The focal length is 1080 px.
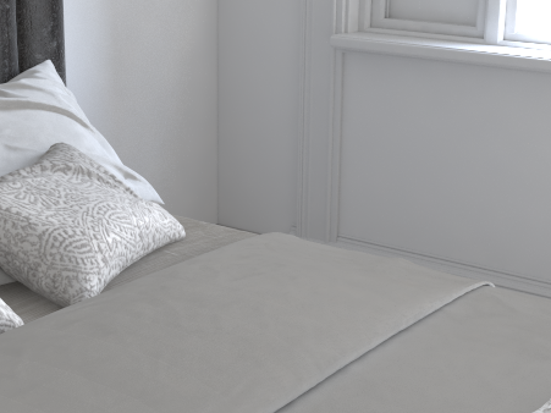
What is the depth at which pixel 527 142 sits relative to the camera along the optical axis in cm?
354

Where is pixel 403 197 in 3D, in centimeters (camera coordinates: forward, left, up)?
(387, -46, 3)

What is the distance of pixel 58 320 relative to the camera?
5.97ft

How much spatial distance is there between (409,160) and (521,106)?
469 mm

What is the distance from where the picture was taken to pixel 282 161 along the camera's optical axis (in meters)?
4.15

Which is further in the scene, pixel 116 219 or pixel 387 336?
pixel 116 219

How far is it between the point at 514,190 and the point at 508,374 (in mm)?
1931

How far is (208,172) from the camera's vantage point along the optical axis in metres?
4.31

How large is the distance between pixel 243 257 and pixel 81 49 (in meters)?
1.68

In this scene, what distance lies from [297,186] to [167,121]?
1.78 ft

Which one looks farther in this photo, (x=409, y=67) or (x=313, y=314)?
(x=409, y=67)

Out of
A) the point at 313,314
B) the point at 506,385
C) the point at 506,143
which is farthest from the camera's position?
the point at 506,143

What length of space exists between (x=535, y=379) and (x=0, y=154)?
4.41 feet

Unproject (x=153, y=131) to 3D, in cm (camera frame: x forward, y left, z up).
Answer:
(400, 45, 28)

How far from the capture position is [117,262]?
217 cm

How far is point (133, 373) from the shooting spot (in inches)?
63.1

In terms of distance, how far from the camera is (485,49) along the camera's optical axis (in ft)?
11.5

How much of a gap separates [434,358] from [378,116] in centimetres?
212

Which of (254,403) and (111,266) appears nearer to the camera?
(254,403)

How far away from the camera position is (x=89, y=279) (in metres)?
2.06

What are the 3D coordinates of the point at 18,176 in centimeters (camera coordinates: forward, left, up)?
(227, 53, 6)

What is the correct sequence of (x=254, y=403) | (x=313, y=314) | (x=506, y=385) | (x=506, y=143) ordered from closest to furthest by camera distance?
(x=254, y=403)
(x=506, y=385)
(x=313, y=314)
(x=506, y=143)

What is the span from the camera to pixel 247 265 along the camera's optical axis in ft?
6.94
